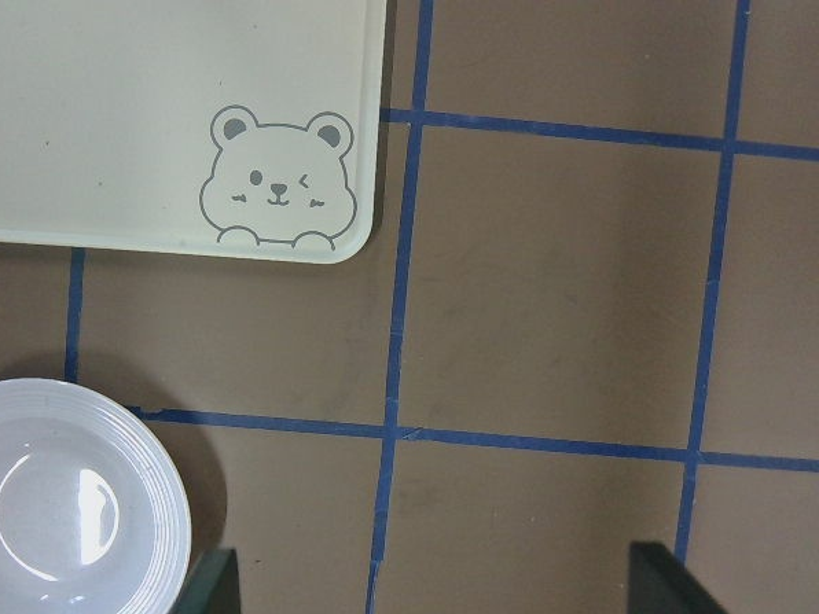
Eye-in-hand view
Question: Can you see if the plate seen at (66, 514) is left of the fingertips?
Answer: yes

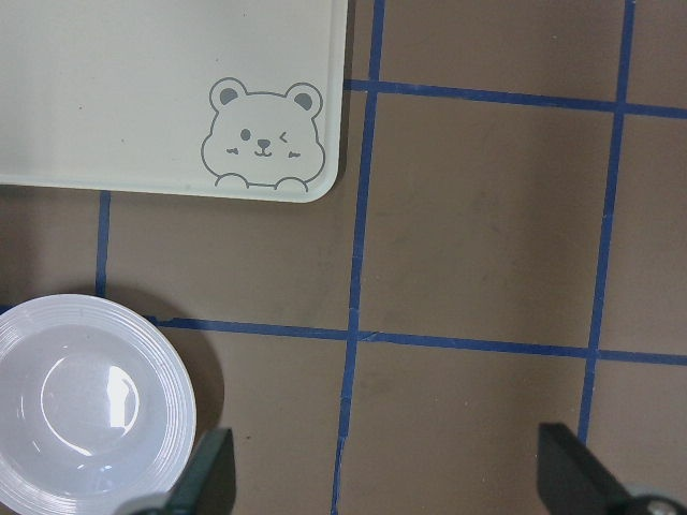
Question: Can you see if the plate seen at (99, 405) is left of the fingertips?
Answer: yes

